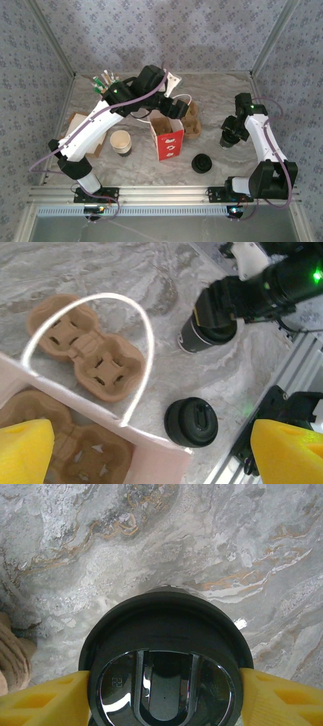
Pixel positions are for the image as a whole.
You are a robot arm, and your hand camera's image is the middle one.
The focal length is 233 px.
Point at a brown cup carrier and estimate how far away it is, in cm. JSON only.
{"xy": [75, 451], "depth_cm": 36.9}
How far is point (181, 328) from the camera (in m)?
0.535
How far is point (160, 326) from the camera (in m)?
0.523
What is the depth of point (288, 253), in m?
0.247
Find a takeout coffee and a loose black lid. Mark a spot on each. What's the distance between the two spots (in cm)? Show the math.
Takeout coffee: pixel (196, 338), depth ≈ 42.8 cm
Loose black lid: pixel (191, 422), depth ≈ 40.5 cm
Gap in the image plane ≈ 14.8 cm
Depth gap = 42.8 - 40.5 = 2.3 cm
Total distance = √(gap in the image plane² + depth gap²) = √(14.8² + 2.3²) = 15.0 cm
